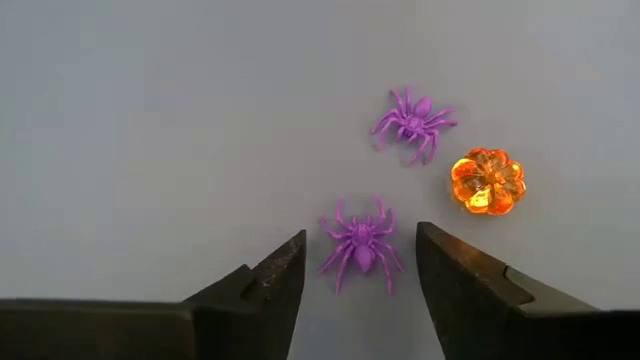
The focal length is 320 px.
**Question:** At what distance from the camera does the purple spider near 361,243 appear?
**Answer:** 10.9cm

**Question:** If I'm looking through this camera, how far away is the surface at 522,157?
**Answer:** 12.0cm

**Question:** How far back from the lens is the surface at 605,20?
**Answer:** 14.2cm

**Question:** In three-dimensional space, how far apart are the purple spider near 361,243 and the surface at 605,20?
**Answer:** 14.8cm

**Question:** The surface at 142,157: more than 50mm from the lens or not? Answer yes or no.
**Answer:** Yes

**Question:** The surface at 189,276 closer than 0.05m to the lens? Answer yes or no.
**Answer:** No

